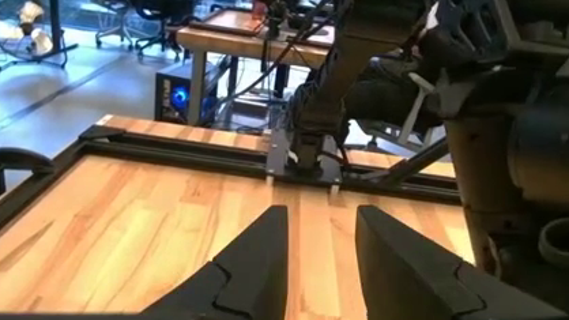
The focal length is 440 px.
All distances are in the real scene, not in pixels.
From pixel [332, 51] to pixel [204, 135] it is 365 millimetres.
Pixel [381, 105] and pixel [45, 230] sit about 1866 millimetres from each other.
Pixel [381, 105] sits 2183 millimetres from the camera.
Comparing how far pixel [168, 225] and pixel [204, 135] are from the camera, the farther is pixel [204, 135].
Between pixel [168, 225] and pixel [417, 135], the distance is 1700 millimetres.
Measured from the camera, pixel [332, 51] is 529 millimetres away.
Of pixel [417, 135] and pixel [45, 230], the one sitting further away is pixel [417, 135].
